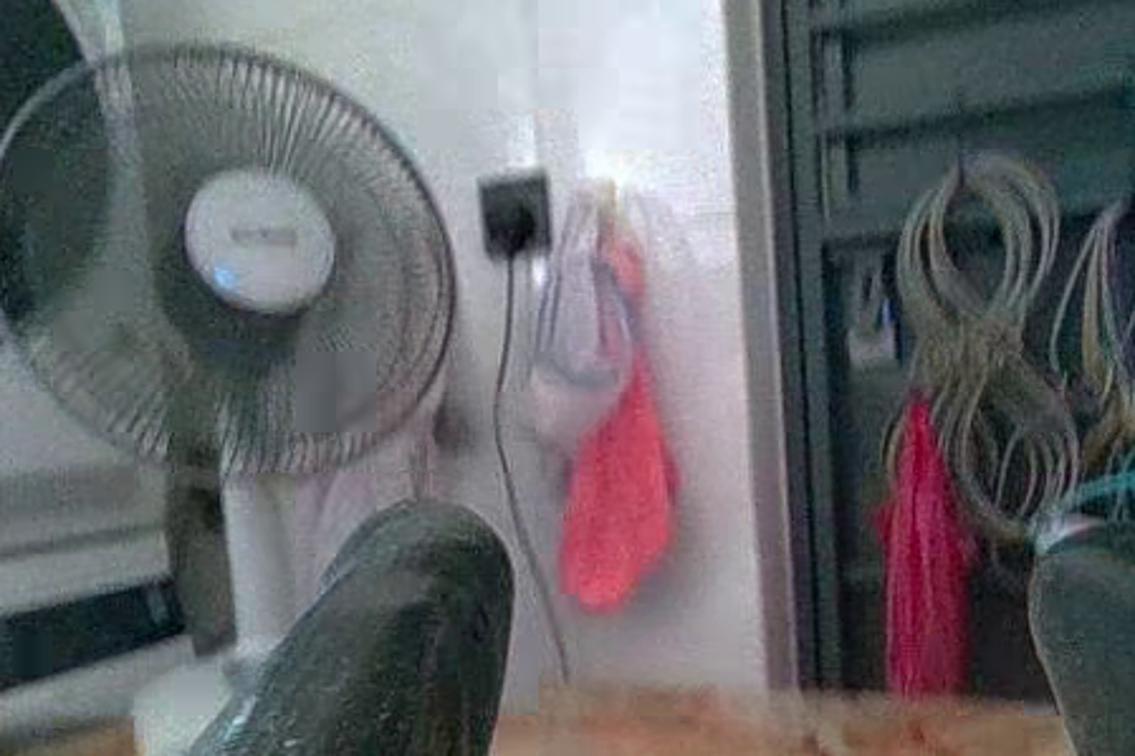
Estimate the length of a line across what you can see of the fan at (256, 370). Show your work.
True size ~ 28.9 cm
Edges: (91, 427), (450, 305)
Size in pixels = sqrt((450 - 91)**2 + (427 - 305)**2) = 379 px
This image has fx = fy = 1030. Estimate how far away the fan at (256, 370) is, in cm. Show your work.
Depth = focal length * true size / size in pixels = 1030 * 28.9 / 379 = 78.5 cm
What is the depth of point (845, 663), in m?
1.105
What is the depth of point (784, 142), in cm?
104.5
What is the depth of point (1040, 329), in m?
0.973
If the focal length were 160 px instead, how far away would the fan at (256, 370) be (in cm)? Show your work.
Depth = focal length * true size / size in pixels = 160 * 28.9 / 379 = 12.2 cm
